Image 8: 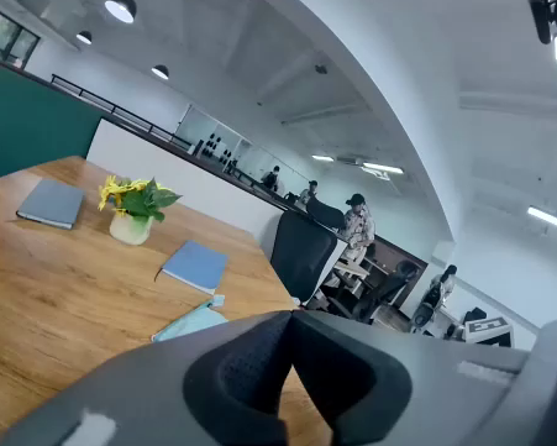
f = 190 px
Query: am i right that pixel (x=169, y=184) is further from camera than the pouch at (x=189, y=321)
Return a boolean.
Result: True
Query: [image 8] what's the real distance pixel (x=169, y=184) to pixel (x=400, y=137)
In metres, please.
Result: Roughly 2.02 m.
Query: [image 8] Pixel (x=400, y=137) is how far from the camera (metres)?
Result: Looks like 1.55 m.
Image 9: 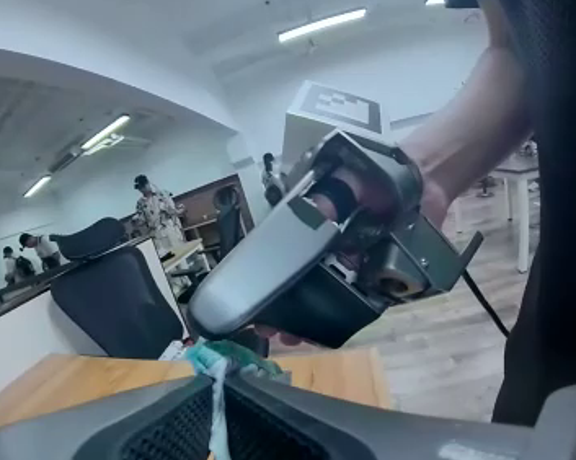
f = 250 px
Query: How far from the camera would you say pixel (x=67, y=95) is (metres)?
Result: Looks like 2.42 m.
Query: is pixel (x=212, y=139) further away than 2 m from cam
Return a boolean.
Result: True
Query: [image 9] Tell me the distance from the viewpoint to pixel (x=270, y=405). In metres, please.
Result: About 0.07 m from the camera.
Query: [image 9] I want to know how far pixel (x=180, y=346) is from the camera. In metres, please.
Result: About 0.97 m from the camera.
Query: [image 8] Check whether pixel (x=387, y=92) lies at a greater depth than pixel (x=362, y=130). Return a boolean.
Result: False
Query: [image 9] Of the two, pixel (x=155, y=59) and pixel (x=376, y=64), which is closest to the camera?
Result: The closer one is pixel (x=155, y=59).
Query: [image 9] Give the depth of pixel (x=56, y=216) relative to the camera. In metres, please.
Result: 4.22 m.
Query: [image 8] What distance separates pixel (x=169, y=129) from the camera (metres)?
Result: Its depth is about 4.38 m.
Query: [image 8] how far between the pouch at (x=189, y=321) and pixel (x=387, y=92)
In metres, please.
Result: Straight line: 1.86 m.
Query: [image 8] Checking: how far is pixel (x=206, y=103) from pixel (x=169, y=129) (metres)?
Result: Estimated: 1.22 m.
